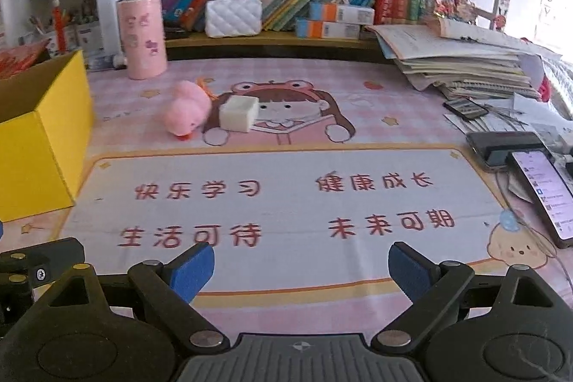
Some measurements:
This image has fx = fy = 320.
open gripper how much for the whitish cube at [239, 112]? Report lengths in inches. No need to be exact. Roughly 2 inches.
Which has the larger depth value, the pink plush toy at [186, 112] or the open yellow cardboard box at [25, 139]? The pink plush toy is the more distant one.
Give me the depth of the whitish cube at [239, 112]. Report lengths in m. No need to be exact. Approximately 0.40 meters.
